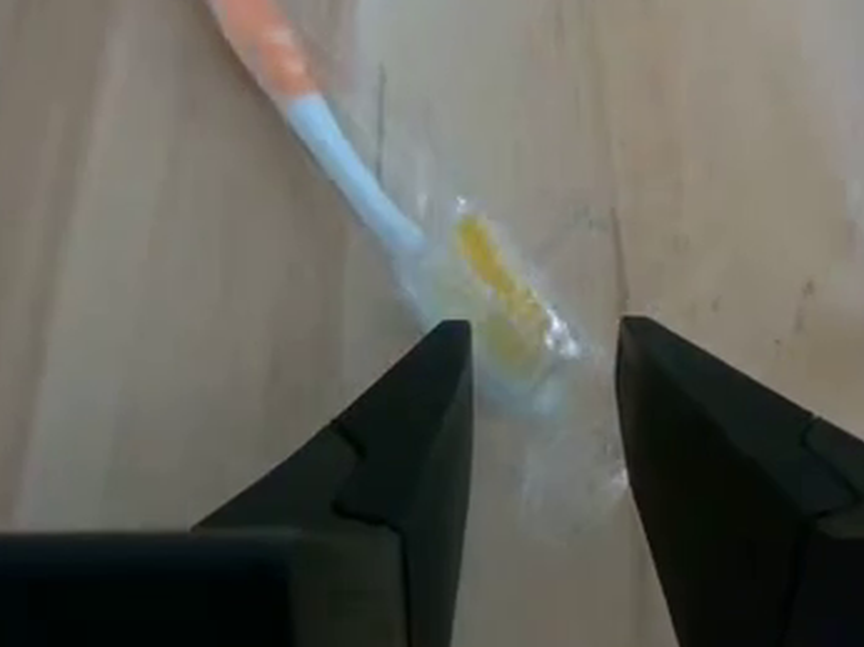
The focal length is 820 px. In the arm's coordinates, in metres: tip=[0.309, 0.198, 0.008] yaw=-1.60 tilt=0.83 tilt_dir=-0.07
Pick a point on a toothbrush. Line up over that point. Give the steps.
Toothbrush: at (463, 278)
Going straight down, the gripper lands at: (546, 398)
Gap right in the picture ~ -0.014 m
Gap up in the picture ~ 0.020 m
Picture right, in the arm's axes = (cos(yaw), sin(yaw)) = (cos(-1.60), sin(-1.60)) = (-0.029, -1.000)
Picture up, in the arm's axes = (-sin(yaw), cos(yaw)) = (1.000, -0.029)
Move = gap right * picture right + gap up * picture up = -0.014 * (-0.029, -1.000) + 0.020 * (1.000, -0.029) = (0.020, 0.013) m
Target = tip + move = (0.309, 0.198) + (0.020, 0.013) = (0.329, 0.211) m
Length of the move = sqrt(0.020**2 + 0.013**2) = 0.024 m
Lined up already (within 0.02 m)? 0.024 >= 0.02, so no
